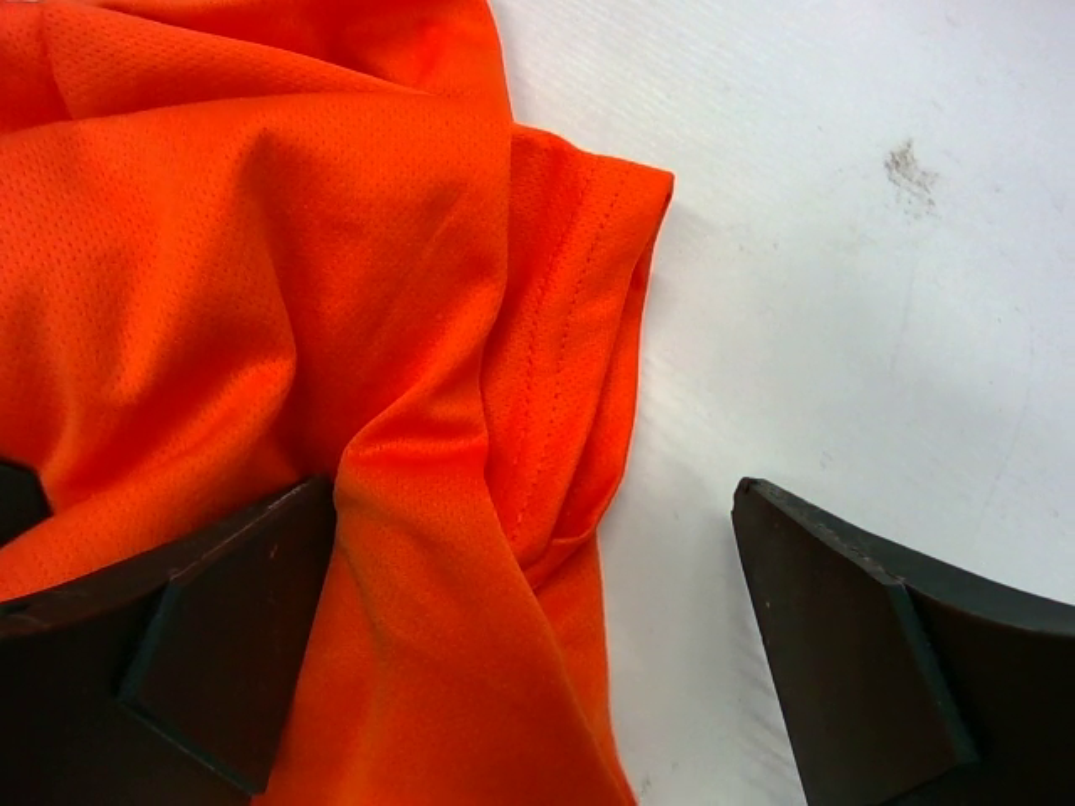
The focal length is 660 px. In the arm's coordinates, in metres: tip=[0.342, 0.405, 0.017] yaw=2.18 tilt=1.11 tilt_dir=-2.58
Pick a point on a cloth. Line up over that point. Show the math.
Cloth: at (293, 252)
Spot straight below the gripper: (531, 493)
Gap right in the picture ≈ -0.047 m
Gap up in the picture ≈ 0.041 m
Picture right, in the arm's axes = (cos(yaw), sin(yaw)) = (cos(2.18), sin(2.18)) = (-0.572, 0.820)
Picture up, in the arm's axes = (-sin(yaw), cos(yaw)) = (-0.820, -0.572)
Move = gap right × picture right + gap up × picture up = -0.047 × (-0.572, 0.820) + 0.041 × (-0.820, -0.572) = (-0.007, -0.062) m
Target = tip + move = (0.342, 0.405) + (-0.007, -0.062) = (0.335, 0.343) m
Distance to move = √((-0.007)² + (-0.062)²) = 0.062 m
Lined up before the move (within 0.02 m)? 0.062 ≥ 0.02, so no
